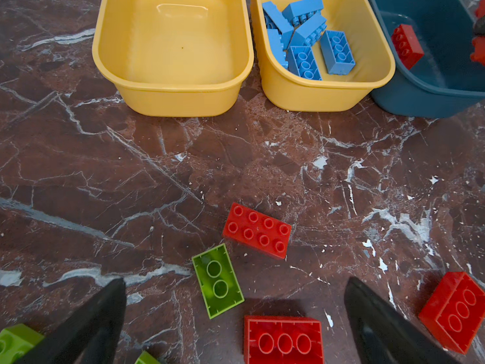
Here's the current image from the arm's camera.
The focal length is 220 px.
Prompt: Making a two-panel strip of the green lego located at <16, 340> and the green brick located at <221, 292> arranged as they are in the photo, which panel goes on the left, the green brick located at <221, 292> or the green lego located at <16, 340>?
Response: The green lego.

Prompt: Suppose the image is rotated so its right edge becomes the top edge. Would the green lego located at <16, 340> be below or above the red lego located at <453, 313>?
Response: Below.

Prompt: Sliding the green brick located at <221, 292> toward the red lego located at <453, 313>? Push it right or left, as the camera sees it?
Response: Right.

